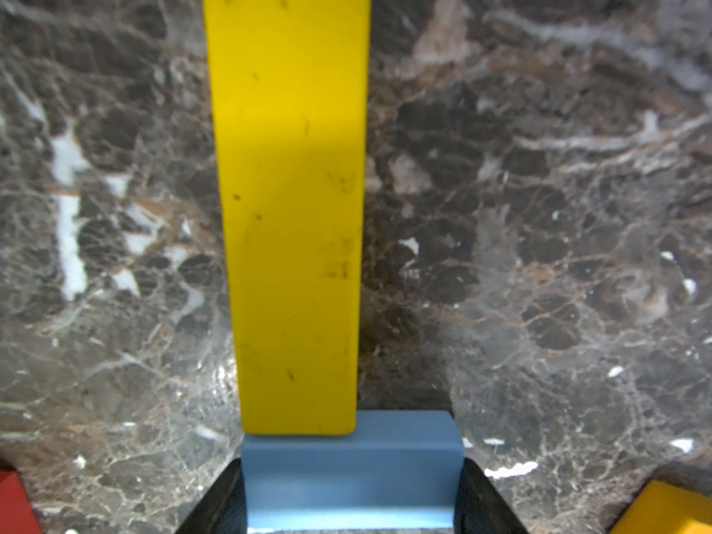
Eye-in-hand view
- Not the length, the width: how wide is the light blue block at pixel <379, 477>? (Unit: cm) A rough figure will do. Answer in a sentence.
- The estimated width of the light blue block at pixel <379, 477> is 3 centimeters.
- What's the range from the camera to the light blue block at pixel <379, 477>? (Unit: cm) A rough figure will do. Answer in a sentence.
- Along the camera's viewing axis, the light blue block at pixel <379, 477> is 8 centimeters out.
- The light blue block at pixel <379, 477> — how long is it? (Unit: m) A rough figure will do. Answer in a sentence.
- Measured end to end, the light blue block at pixel <379, 477> is approximately 0.06 meters.
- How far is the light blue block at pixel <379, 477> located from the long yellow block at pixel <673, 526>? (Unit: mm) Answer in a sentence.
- The real-world distance between the light blue block at pixel <379, 477> and the long yellow block at pixel <673, 526> is approximately 98 millimeters.
